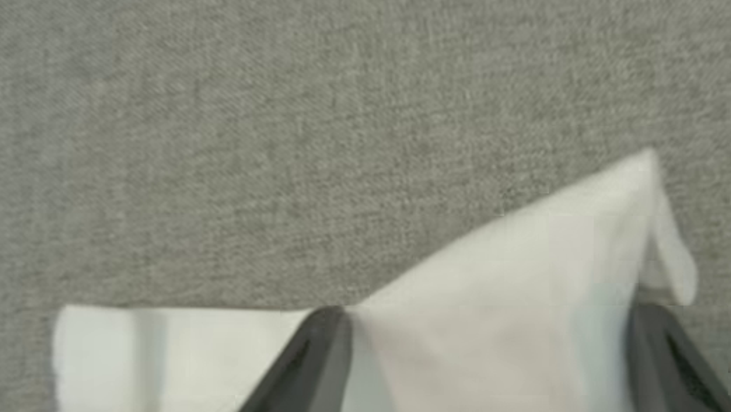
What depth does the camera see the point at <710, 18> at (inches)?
4.7 in.
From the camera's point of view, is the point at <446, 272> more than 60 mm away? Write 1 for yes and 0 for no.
1
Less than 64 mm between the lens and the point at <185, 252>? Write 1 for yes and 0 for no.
0
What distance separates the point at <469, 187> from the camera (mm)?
123 mm.
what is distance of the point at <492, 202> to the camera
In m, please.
0.121 m.
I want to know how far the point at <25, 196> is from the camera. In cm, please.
15.0 cm.
